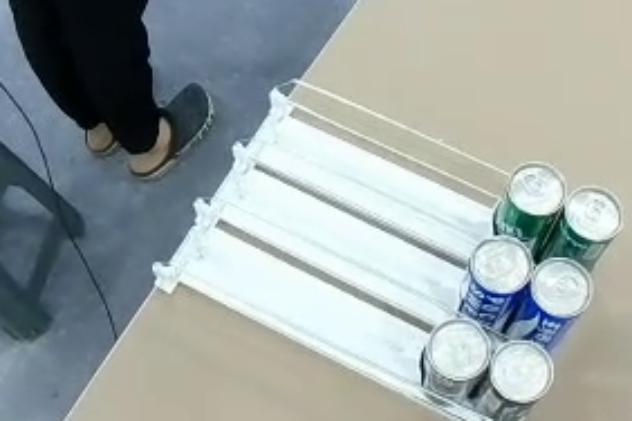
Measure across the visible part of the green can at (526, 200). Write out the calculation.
Actual span ≈ 4.8 cm
Edge pixels: (506, 191), (557, 215)
Span in the image = √((557 - 506)² + (215 - 191)²) = 56 px
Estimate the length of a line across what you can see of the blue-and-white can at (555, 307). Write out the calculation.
Actual span ≈ 4.6 cm
Edge pixels: (528, 291), (576, 320)
Span in the image = √((576 - 528)² + (320 - 291)²) = 56 px
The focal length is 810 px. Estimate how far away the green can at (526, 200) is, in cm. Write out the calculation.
Distance = focal length · actual span / span in the image = 810 · 4.8 / 56 = 69.4 cm
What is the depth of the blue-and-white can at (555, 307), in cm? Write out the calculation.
Distance = focal length · actual span / span in the image = 810 · 4.6 / 56 = 66.5 cm
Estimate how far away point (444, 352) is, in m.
0.632
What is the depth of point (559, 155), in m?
0.845
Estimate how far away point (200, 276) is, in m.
0.791
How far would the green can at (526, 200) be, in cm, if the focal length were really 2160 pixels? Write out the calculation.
Distance = focal length · actual span / span in the image = 2160 · 4.8 / 56 = 185.1 cm
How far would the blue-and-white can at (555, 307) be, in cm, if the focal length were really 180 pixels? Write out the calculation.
Distance = focal length · actual span / span in the image = 180 · 4.6 / 56 = 14.8 cm
